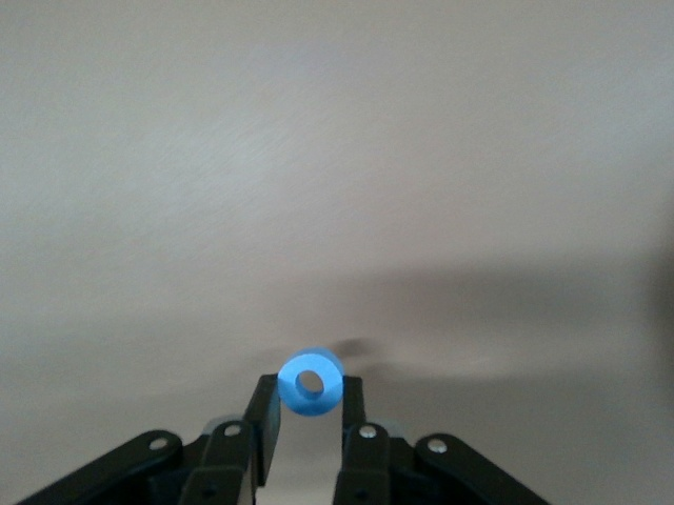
**Question:** Please give distance of the surface at (254, 289) from the surface at (528, 462).
A) 309 millimeters
B) 73 millimeters
C) 150 millimeters
**Answer:** C

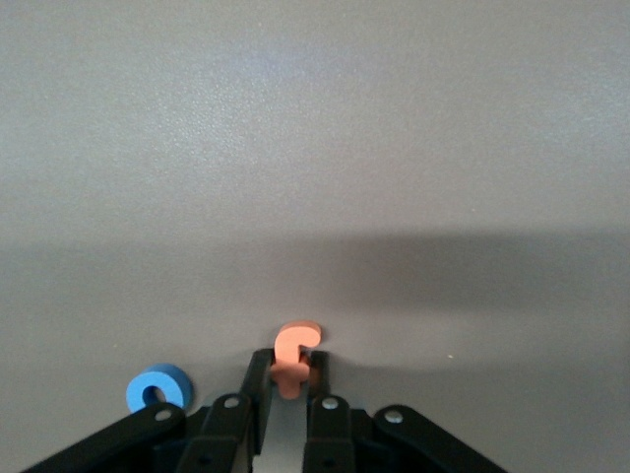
**Question:** Please give distance of the surface at (308, 325) from the surface at (21, 441).
A) 147 millimeters
B) 300 millimeters
**Answer:** A

